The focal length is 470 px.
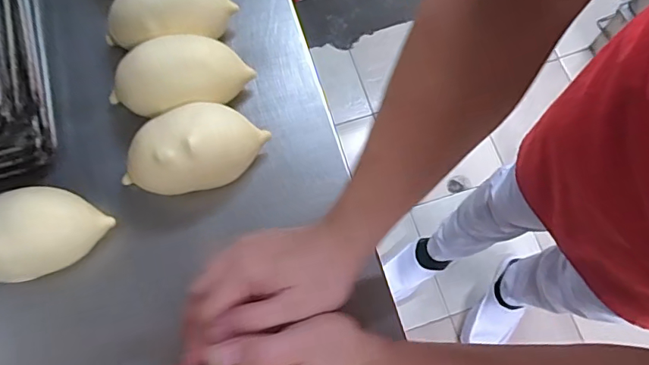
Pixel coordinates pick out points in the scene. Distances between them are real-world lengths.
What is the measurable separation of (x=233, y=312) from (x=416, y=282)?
36.42 inches

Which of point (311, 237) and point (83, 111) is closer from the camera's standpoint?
point (311, 237)

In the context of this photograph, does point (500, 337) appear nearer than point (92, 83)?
No

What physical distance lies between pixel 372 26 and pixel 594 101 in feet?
3.54

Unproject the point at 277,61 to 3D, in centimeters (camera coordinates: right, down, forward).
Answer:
(-5.0, -12.8, 49.5)

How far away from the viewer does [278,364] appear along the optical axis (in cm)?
30.9

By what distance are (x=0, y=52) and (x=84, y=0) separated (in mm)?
152

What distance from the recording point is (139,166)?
1.345ft

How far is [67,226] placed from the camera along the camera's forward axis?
39.7cm

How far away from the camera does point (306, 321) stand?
329mm

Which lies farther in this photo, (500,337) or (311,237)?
(500,337)

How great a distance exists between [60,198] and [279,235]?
199mm

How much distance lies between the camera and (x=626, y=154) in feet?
1.50

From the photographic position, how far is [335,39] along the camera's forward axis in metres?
1.48

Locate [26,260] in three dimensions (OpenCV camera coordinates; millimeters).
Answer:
(-244, 64, 384)

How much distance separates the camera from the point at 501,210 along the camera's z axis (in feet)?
2.77

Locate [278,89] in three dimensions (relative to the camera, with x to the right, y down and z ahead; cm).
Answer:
(-4.7, -9.6, 48.4)

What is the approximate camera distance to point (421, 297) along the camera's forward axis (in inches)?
47.64

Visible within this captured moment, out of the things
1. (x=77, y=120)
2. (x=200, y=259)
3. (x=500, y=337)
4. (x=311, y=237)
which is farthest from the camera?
(x=500, y=337)

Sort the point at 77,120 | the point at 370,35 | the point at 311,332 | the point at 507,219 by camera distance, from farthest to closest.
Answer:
the point at 370,35
the point at 507,219
the point at 77,120
the point at 311,332

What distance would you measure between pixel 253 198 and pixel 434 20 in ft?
0.74

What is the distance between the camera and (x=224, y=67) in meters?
0.44

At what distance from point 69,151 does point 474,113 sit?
37.7 centimetres
